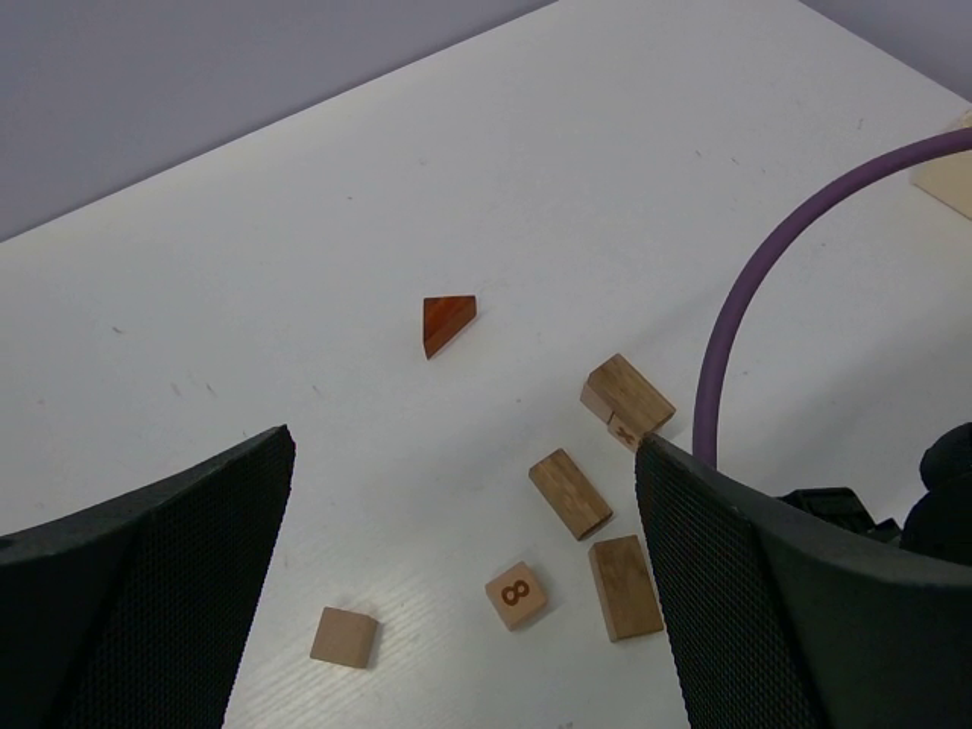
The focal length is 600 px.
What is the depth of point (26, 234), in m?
0.567
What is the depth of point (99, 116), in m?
0.543
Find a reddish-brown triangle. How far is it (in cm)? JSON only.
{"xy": [447, 315], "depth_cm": 47.7}
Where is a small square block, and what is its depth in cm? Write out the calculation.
Location: (518, 596)
Endpoints: (503, 574), (532, 617)
Span in the image = sqrt((532 - 503)^2 + (617 - 574)^2) = 52 px
Physical span ≈ 3.1 cm
Depth = focal length * physical span / span in the image = 600 * 3.1 / 52 = 35.8 cm
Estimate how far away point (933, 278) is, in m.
0.517
